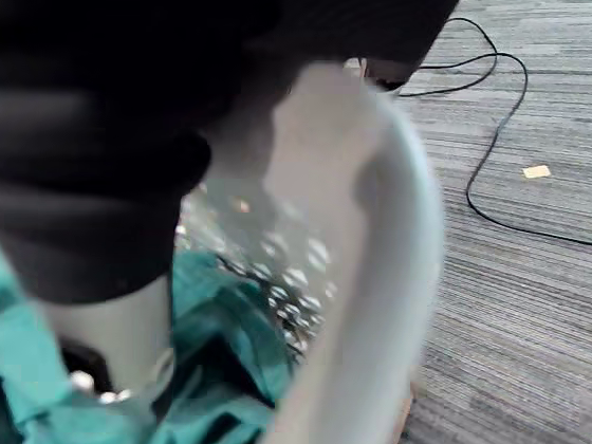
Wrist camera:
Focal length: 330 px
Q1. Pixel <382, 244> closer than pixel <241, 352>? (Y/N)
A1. Y

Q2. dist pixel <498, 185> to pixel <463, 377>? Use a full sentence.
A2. Taking depth into account, pixel <498, 185> and pixel <463, 377> are 34.7 centimetres apart.

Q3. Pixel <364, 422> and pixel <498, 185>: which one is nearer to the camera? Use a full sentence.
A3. In this photo, of pixel <364, 422> and pixel <498, 185>, the one closer to the camera is pixel <364, 422>.

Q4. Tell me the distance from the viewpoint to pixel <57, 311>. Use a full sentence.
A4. The estimated depth of pixel <57, 311> from the camera is 6.7 centimetres.

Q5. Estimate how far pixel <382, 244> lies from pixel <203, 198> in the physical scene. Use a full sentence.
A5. Pixel <203, 198> and pixel <382, 244> sit about 7.8 centimetres from each other.

